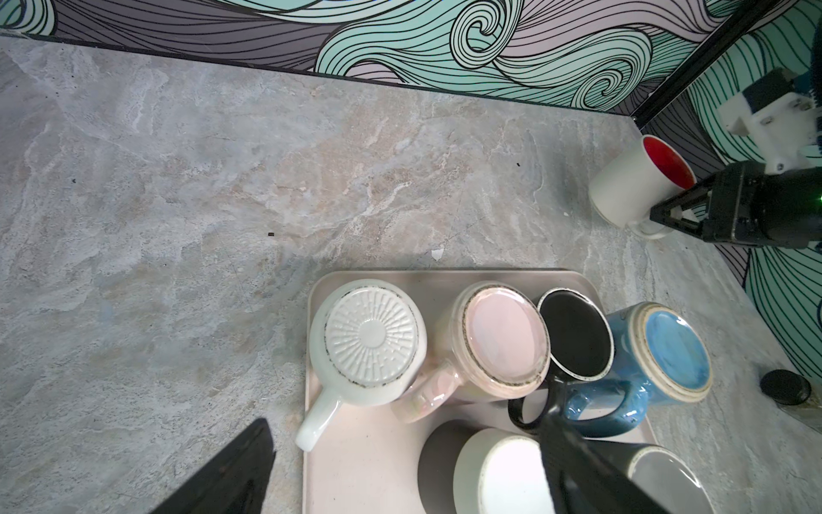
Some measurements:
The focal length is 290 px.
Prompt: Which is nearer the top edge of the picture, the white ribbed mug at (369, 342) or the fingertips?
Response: The white ribbed mug at (369, 342) is nearer the top of the picture than the fingertips.

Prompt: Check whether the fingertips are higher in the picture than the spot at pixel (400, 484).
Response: Yes.

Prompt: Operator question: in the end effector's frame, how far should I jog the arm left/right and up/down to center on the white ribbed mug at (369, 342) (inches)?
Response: Shift 1.1 inches to the left and 2.4 inches down.

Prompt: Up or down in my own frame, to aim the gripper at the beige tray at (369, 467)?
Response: To aim directly at the beige tray at (369, 467), the end effector must shift, in its own frame, down.

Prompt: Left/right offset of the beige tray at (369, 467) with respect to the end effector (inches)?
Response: Something like 1.3 inches to the left.

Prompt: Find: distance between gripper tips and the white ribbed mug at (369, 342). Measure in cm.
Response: 12.7 centimeters from the fingertips.

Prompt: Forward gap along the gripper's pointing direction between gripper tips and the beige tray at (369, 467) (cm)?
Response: That'd be 9.1 centimeters.

